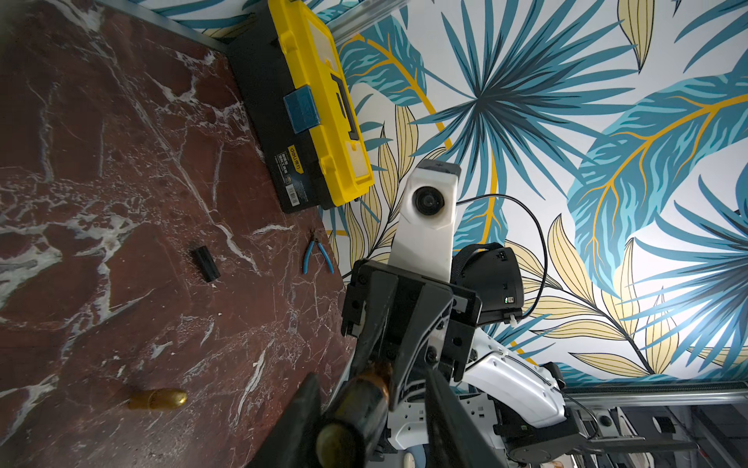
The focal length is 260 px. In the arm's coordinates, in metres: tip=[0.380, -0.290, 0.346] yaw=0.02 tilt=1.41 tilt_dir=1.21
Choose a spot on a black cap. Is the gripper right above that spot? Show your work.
Black cap: at (206, 265)
Going straight down, the gripper lands at: (366, 382)
Gap right in the image ≈ 0.096 m, after correcting for the viewing angle (in raw pixels, the point is left of the landing spot)
Gap up in the image ≈ 0.187 m
Image right, in the arm's axes = (cos(yaw), sin(yaw)) = (cos(0.02), sin(0.02)) = (1.000, 0.020)
Image up, in the arm's axes = (-sin(yaw), cos(yaw)) = (-0.020, 1.000)
Move = gap right × image right + gap up × image up = 0.096 × (1.000, 0.020) + 0.187 × (-0.020, 1.000) = (0.092, 0.189) m
Target = tip + move = (0.380, -0.290) + (0.092, 0.189) = (0.472, -0.101) m
Length of the move = √(0.092² + 0.189²) = 0.210 m
Lined up (within 0.02 m)? 0.210 ≥ 0.02, so no
